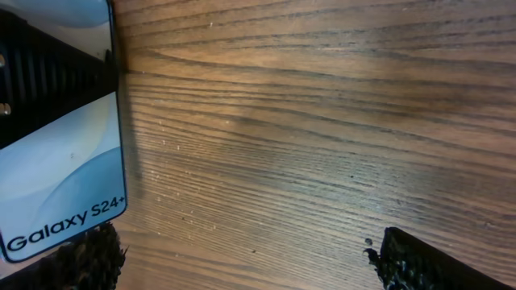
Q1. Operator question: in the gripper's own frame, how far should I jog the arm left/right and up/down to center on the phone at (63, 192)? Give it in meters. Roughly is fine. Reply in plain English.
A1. In the end effector's frame, pointing the fingers straight at the phone at (63, 192) calls for a shift of 0.12 meters to the left and 0.03 meters down.

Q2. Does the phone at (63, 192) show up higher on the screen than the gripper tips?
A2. Yes.

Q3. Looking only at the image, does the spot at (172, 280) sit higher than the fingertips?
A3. No.

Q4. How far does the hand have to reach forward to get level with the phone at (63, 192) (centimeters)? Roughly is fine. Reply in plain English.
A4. The phone at (63, 192) lies ahead of the gripper tips, along the gripper axis, by 7 centimeters.

